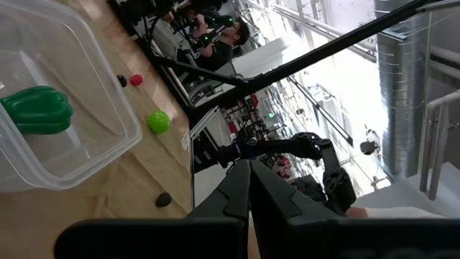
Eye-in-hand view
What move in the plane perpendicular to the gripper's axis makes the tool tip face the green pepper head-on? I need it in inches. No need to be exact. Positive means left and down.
7, 0
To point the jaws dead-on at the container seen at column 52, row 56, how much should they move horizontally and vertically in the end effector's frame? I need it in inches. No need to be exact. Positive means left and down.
9, -2
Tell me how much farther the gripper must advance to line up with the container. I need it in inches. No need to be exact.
8
